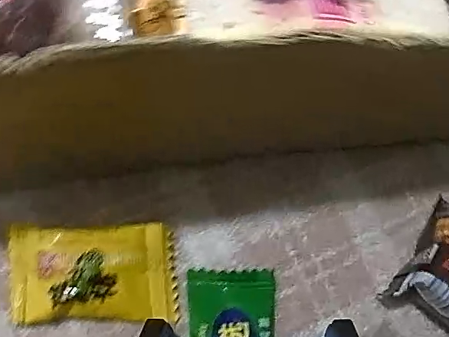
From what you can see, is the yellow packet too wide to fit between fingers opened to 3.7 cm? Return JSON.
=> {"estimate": false}
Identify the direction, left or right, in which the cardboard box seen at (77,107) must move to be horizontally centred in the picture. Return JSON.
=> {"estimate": "right"}
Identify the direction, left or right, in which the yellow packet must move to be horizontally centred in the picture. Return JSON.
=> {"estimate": "right"}
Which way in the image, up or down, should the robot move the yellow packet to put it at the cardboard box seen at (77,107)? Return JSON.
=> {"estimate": "up"}
